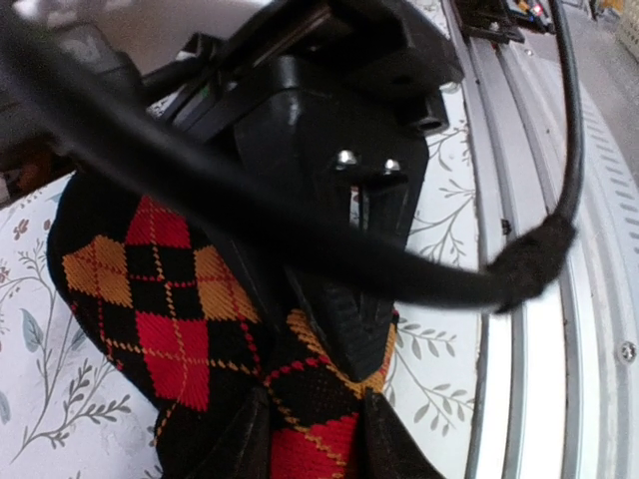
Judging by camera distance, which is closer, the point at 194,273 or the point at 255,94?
the point at 255,94

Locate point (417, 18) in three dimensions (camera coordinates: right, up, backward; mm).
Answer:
(25, 54, -71)

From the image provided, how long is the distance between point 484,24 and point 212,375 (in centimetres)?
38.0

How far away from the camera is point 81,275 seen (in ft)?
0.411

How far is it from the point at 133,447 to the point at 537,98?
12.96 inches

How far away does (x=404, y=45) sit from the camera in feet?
0.217

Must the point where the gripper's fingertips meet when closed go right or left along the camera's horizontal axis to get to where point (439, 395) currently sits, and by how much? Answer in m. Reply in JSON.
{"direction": "right", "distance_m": 0.046}

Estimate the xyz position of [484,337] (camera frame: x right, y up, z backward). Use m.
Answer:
(0.068, -0.042, -0.122)

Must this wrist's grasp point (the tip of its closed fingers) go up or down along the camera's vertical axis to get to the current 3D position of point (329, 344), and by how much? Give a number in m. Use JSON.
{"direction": "up", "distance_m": 0.022}

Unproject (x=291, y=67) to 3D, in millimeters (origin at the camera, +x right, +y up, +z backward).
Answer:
(-6, 37, -69)

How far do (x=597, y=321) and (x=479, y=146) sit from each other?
0.119 m

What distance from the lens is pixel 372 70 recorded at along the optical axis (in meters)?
0.076

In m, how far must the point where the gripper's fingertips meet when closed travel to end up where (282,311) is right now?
0.031

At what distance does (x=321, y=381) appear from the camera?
86 mm

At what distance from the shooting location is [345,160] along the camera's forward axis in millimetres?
81

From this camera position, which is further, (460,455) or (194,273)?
(194,273)

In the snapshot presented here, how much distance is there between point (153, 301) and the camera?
12.7 centimetres

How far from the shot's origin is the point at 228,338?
107 millimetres

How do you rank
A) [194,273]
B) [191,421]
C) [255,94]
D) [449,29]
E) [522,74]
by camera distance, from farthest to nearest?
[449,29], [522,74], [194,273], [191,421], [255,94]

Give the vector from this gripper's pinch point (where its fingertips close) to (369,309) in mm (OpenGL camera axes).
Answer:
(15, 30, -4)

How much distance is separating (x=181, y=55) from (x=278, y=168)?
0.046 meters

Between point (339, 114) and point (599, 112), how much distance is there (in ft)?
0.900

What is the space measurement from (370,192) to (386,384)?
7.0 centimetres

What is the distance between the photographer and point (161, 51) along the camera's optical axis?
0.239 feet

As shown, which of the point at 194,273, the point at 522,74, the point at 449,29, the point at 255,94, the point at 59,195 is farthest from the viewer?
the point at 449,29

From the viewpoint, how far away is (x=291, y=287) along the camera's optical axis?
0.099 metres

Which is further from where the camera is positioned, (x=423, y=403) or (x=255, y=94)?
(x=423, y=403)
